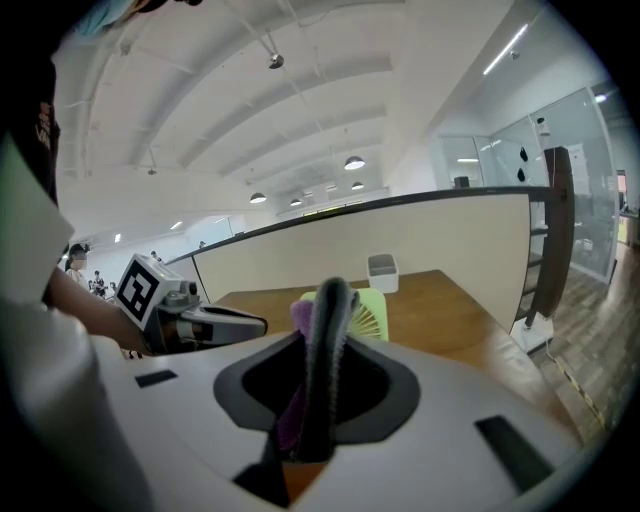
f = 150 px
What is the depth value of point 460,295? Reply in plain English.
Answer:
Its depth is about 12.1 inches.
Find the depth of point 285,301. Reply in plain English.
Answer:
Point 285,301 sits about 20.9 inches away.
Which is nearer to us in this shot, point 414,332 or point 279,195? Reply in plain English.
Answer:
The closer one is point 414,332.
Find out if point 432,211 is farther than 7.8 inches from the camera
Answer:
Yep
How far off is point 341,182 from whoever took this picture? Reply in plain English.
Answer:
About 219.7 inches.
